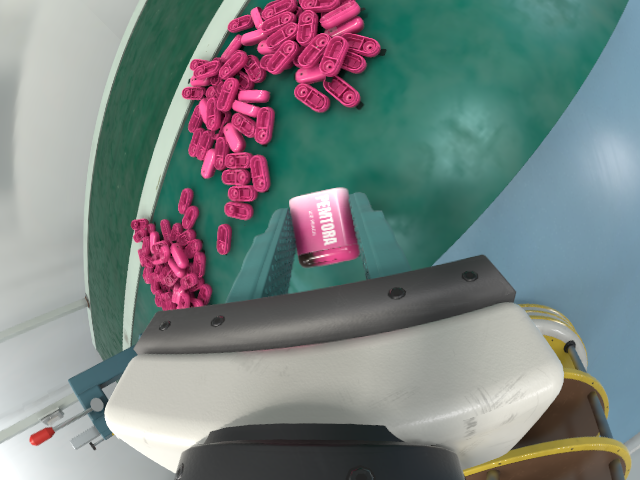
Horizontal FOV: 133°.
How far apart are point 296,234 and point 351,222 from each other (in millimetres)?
36

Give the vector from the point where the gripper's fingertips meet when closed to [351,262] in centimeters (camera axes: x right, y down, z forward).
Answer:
(3.0, 3.8, 8.6)

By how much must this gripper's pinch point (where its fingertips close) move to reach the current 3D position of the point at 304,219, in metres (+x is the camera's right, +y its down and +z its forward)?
(-0.011, 0.002, -0.009)

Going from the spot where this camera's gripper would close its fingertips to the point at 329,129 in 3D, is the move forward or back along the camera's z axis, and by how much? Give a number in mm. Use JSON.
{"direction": "forward", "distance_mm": 65}

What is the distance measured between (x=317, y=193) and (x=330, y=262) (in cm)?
4.5

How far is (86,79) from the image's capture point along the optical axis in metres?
0.482

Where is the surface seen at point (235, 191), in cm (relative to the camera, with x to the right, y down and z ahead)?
(-10.0, -5.7, 31.1)

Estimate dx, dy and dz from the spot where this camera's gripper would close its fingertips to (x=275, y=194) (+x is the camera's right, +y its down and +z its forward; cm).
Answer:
(-5.0, -3.4, 10.9)

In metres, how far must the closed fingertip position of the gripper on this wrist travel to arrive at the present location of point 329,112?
0.123

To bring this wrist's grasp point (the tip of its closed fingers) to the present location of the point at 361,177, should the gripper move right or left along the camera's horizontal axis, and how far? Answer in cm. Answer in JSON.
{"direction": "right", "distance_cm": 3.7}

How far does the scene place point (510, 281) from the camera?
0.827 metres

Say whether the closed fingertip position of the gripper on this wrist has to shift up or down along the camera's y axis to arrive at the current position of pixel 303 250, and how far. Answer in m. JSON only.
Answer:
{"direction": "down", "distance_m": 0.022}

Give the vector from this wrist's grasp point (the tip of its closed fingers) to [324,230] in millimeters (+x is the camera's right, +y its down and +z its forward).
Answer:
(1, 10, -12)

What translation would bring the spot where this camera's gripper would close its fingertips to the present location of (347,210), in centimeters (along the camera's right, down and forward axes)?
(1.6, -0.3, -1.0)

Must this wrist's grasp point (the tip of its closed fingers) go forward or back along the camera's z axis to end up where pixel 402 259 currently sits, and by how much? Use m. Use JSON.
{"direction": "back", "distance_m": 0.087}

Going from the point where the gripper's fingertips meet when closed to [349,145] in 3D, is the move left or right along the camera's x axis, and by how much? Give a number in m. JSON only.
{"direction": "right", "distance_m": 0.026}

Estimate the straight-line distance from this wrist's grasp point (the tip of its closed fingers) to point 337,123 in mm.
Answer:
113

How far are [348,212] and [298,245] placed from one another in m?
0.039

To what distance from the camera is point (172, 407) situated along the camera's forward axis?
4.7 cm

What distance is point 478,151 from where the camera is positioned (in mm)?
194
